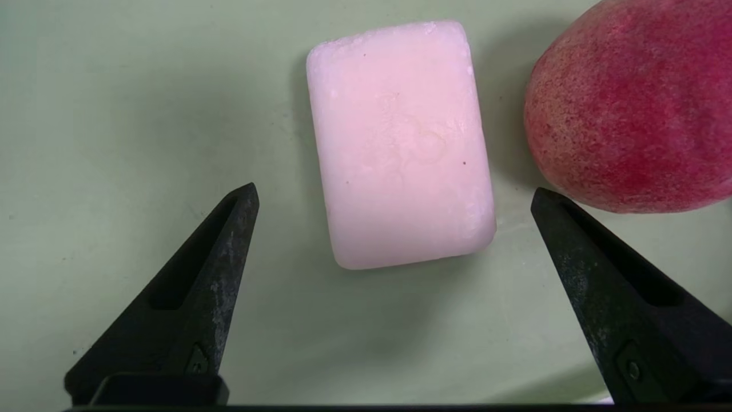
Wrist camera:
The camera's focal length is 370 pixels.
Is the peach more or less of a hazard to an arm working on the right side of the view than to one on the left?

more

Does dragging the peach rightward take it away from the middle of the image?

yes

